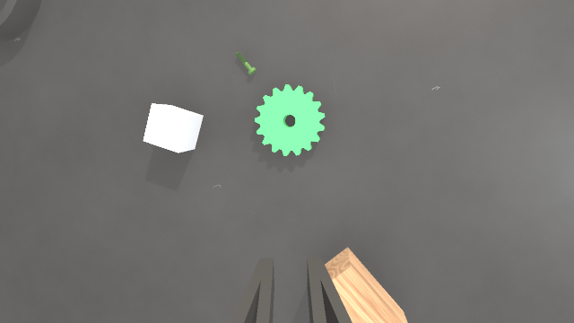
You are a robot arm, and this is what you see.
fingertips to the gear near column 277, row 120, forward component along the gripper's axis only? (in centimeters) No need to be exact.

12 cm

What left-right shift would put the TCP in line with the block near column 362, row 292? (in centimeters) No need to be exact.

5 cm to the right

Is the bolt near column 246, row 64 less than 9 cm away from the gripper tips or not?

no

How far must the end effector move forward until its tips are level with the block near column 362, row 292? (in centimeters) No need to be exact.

8 cm

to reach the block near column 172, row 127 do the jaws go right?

no

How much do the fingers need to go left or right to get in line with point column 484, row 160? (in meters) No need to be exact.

0.13 m to the right

